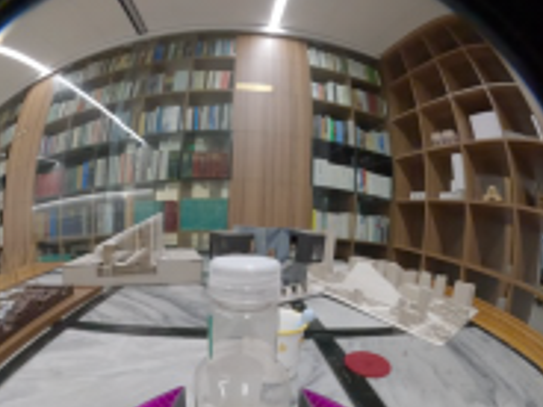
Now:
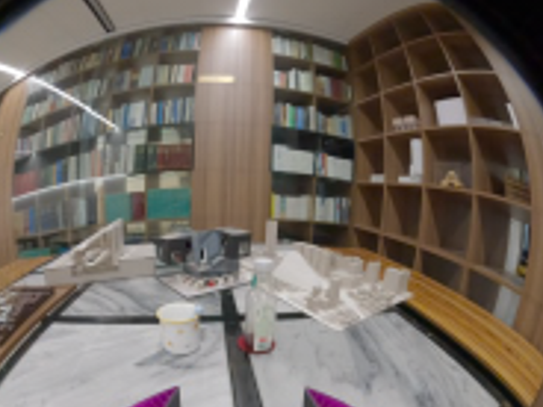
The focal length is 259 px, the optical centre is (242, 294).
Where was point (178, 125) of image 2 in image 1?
[215, 132]
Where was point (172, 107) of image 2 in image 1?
[209, 113]
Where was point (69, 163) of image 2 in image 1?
[96, 166]
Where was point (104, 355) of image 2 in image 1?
[148, 381]
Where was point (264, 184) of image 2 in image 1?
[305, 198]
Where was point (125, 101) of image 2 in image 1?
[159, 105]
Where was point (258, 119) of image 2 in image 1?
[298, 131]
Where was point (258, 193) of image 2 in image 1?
[298, 208]
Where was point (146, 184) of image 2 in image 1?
[179, 193]
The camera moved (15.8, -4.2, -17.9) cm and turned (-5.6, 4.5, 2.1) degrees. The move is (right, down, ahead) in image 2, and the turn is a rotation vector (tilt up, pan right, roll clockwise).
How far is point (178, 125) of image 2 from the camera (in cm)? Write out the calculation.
Same point in image 1: (215, 132)
Lens distortion: too large to triangulate
Estimated depth ≈ 204.7 cm
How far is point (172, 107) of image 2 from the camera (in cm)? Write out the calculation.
Same point in image 1: (209, 113)
Lens distortion: too large to triangulate
Estimated depth ≈ 194.1 cm
